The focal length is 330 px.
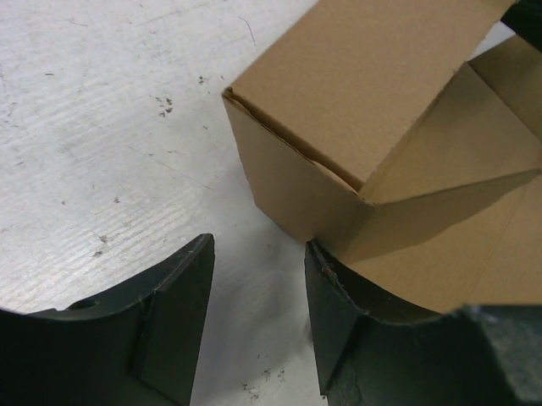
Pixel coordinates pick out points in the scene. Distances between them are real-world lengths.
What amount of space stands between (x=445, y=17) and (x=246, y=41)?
12.7 cm

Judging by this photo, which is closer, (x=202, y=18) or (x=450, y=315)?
(x=450, y=315)

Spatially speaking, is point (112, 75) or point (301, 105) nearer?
point (301, 105)

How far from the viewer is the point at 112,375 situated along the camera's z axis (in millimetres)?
61

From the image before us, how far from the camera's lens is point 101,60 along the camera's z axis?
17.2cm

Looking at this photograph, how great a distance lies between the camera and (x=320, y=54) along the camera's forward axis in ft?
0.314

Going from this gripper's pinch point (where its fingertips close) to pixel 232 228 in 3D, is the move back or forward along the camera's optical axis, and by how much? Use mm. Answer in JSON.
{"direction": "forward", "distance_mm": 25}

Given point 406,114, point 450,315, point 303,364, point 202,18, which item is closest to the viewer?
point 450,315

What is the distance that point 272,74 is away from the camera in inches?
3.70

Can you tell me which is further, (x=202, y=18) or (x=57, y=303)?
(x=202, y=18)

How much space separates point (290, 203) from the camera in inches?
5.21

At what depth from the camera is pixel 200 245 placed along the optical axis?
0.129 metres

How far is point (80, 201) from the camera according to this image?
0.516ft

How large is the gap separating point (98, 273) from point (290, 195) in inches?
3.88

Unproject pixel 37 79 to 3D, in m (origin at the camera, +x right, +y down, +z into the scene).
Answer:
(-0.114, -0.063, 0.162)

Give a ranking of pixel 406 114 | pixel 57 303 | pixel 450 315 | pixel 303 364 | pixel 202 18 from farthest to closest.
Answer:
pixel 202 18, pixel 303 364, pixel 57 303, pixel 406 114, pixel 450 315

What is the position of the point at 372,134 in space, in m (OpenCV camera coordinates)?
(0.027, -0.019, 0.088)

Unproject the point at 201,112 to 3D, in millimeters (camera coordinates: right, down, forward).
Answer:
(-37, -52, 182)

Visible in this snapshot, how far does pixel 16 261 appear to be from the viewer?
0.145 m

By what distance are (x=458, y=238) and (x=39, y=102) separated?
25.0 cm

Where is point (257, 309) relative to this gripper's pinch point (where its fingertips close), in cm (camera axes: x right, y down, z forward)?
(-0.1, 3.5, 2.1)

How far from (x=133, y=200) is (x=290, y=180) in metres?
0.091

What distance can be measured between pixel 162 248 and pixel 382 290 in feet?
0.367

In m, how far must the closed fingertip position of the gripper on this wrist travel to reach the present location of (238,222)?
0.031

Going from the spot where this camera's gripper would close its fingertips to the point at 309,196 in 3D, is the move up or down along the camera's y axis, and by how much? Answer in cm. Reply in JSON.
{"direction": "up", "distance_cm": 2.0}

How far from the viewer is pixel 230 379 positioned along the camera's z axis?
0.161 metres

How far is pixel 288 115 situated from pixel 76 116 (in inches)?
4.98
